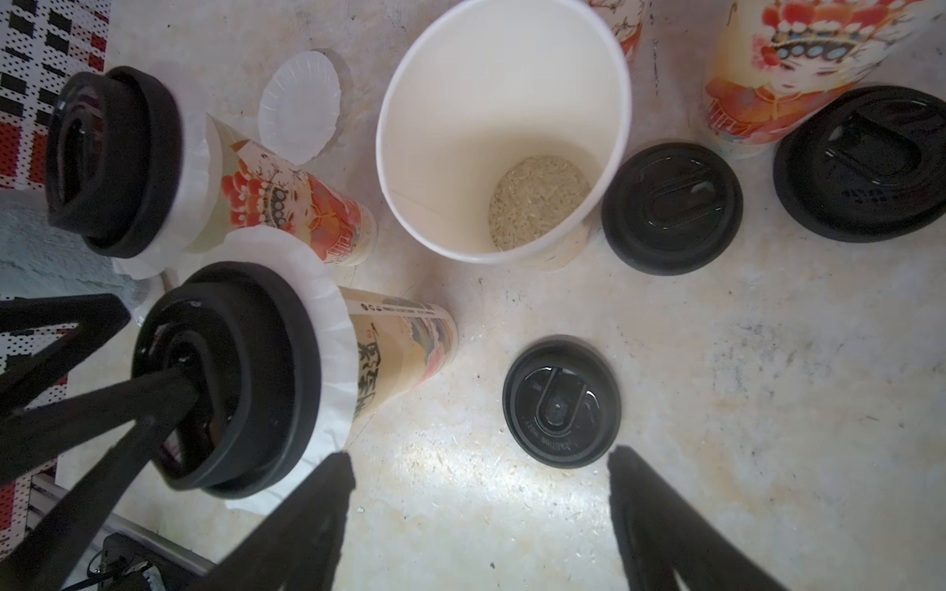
**If you scatter-plot the objects' pixel coordinates on matplotlib's default y-up axes without inverting them, which of the cup or the round black plastic lid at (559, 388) is plotted lower?**
the cup

**Suppose the round black plastic lid and the cup were shifted, keeping their distances from the camera, so it looked straight through both. Which would be at the back, the cup or the round black plastic lid?**
the round black plastic lid

